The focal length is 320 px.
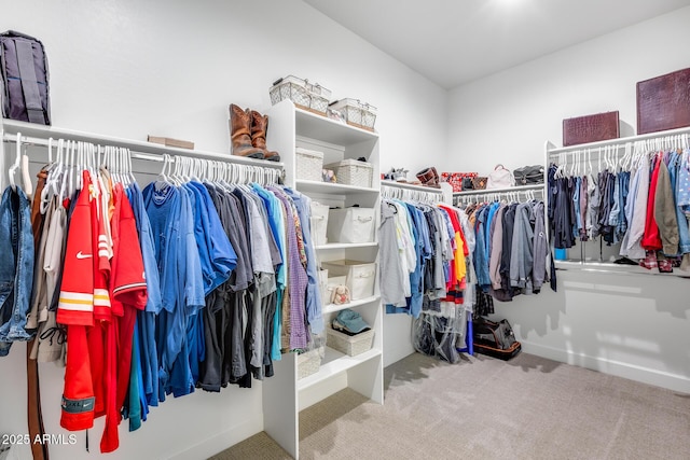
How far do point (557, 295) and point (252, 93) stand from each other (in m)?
3.24

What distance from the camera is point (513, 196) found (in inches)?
128

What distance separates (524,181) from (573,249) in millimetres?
758

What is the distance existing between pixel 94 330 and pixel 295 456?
4.31 ft

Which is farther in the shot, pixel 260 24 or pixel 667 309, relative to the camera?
pixel 667 309

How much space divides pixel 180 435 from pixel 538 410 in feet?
7.62

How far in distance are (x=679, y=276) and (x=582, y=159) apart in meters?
1.17

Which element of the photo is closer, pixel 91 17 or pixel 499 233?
pixel 91 17

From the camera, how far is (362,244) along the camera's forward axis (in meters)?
2.27

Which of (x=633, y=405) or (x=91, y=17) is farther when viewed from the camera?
(x=633, y=405)

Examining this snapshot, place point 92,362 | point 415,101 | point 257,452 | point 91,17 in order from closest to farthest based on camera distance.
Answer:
point 92,362 → point 91,17 → point 257,452 → point 415,101

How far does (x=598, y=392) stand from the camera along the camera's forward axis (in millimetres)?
2498

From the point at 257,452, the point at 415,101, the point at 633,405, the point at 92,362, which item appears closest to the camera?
the point at 92,362

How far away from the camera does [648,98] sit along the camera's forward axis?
97.8 inches

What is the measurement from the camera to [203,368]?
142 centimetres

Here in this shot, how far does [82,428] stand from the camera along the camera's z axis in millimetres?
1060

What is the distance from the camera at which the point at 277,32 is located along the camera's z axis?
7.37 ft

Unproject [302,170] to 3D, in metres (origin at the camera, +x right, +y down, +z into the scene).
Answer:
(-0.27, -0.37, 2.01)

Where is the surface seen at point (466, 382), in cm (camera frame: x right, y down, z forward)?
(100, 126, 266)

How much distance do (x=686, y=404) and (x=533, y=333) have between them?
111cm

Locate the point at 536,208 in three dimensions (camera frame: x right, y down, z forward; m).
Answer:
(1.70, -0.19, 2.85)

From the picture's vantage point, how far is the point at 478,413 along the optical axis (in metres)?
2.25

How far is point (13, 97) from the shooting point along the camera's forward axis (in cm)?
116
